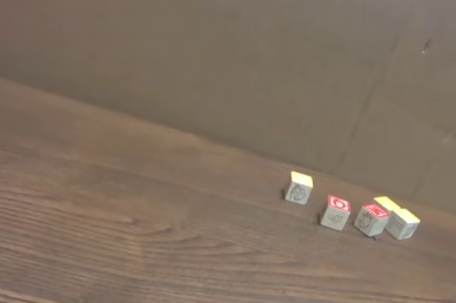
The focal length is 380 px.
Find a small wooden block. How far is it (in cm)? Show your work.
Position in the image: (373, 216)
Edge pixels: (363, 232), (380, 206)
Apparent size = sqrt((380 - 363)**2 + (232 - 206)**2) = 31 px
Actual size ~ 4.1 cm
Depth = focal length * actual size / apparent size = 380 * 4.1 / 31 = 50.3 cm
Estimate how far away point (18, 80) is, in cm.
58.2
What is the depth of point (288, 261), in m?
0.405
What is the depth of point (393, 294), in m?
0.415
